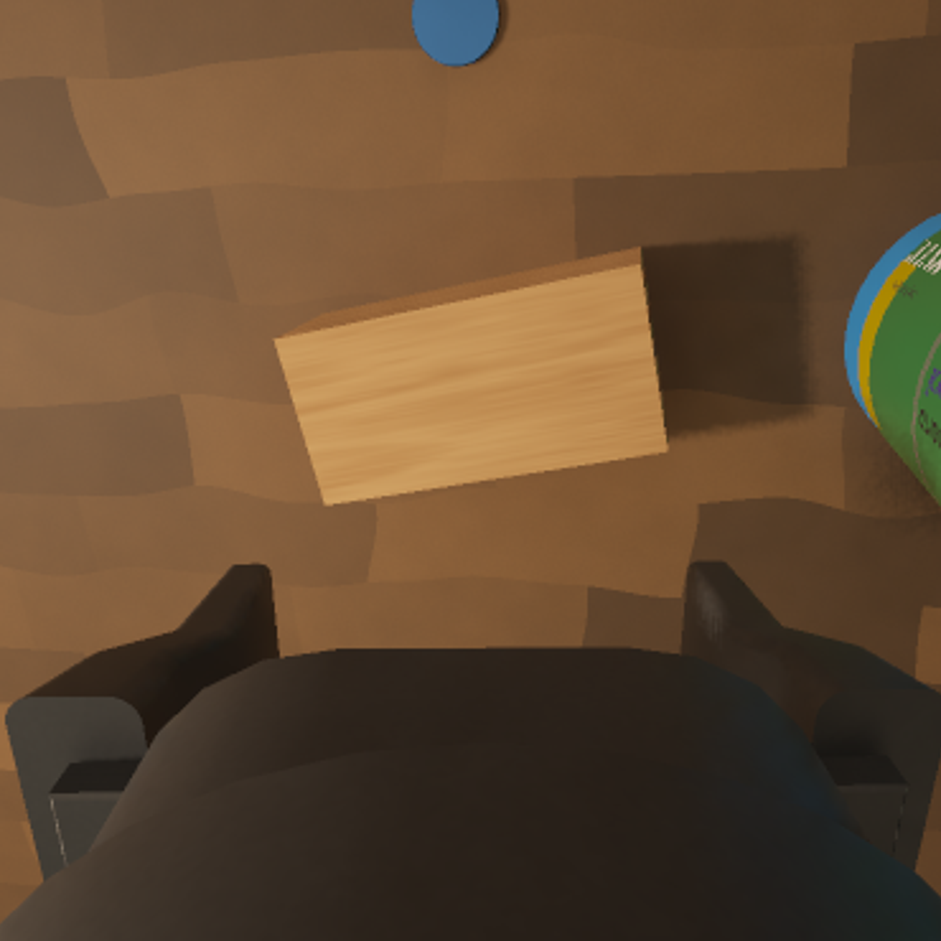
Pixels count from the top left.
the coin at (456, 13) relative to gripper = 0.4 cm to the left, 9.9 cm up and 10.1 cm forward
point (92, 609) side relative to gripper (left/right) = Left
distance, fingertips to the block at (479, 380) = 7.6 cm
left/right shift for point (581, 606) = 2.9 cm to the right
